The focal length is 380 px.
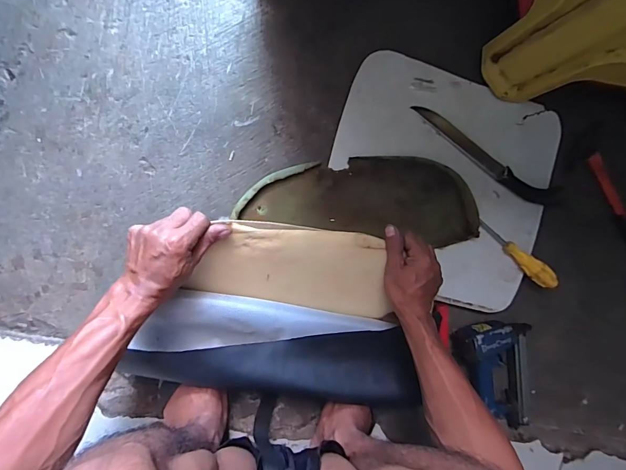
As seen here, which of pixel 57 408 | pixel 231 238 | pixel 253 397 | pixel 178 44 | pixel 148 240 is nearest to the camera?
pixel 57 408

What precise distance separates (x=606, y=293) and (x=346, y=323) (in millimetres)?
546

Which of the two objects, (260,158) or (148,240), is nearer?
(148,240)

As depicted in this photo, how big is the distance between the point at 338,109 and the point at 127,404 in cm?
56.2

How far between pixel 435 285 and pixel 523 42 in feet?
1.228

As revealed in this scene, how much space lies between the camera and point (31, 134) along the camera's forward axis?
53.6 centimetres

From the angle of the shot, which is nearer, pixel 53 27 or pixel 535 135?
pixel 53 27

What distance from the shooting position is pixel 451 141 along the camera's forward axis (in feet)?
2.054

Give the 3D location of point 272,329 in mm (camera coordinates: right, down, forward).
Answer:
(-58, 134, 546)

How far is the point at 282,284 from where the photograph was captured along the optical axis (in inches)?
22.12

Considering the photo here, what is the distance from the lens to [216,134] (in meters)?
0.578

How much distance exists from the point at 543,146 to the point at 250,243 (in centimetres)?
52.5

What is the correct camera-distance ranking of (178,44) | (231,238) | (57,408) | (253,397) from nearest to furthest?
(57,408) < (231,238) < (178,44) < (253,397)

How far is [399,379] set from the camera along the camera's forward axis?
59.3 cm

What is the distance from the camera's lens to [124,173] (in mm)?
561

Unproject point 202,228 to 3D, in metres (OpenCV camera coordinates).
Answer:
(-0.134, -0.008, 0.465)

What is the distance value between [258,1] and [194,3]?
0.094 m

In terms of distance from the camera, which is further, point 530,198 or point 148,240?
point 530,198

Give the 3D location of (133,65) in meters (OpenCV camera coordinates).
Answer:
(-0.259, -0.245, 0.547)

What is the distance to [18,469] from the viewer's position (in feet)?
1.078

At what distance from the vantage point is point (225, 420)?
0.562 metres

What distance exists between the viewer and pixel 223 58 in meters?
0.568

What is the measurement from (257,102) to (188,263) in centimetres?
27.6
